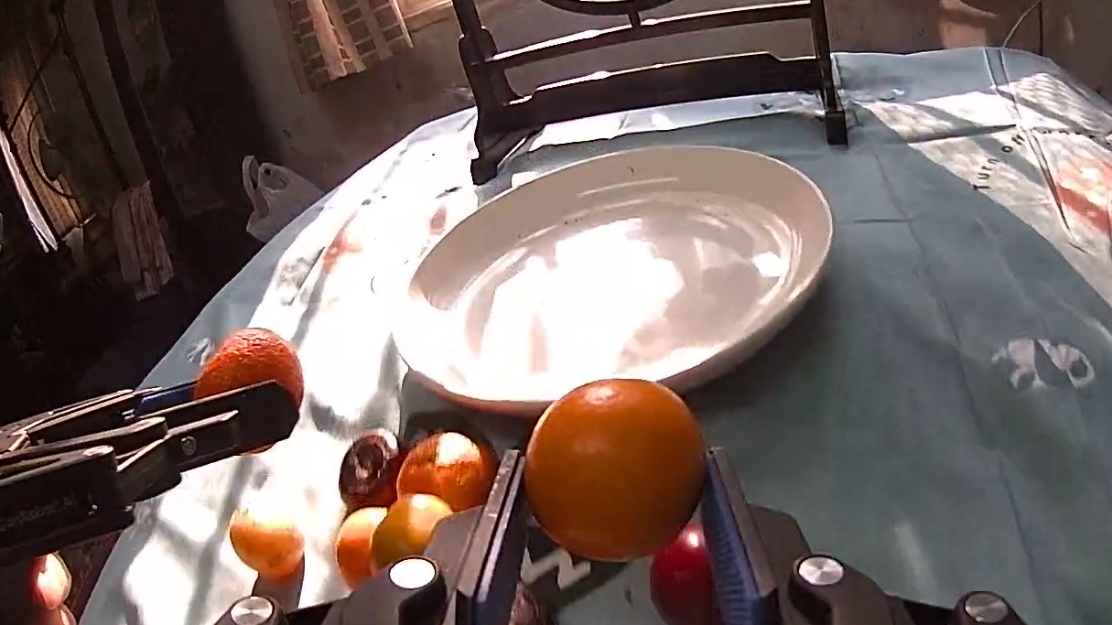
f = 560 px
I'm curious how wide the smooth orange at x=614, y=456 is. (in millimeters) A rough figure will do. Digits only.
=> 35
Which object, the smaller orange fruit at x=273, y=547 or the smooth orange at x=614, y=456, has more distance to the camera?
=> smaller orange fruit
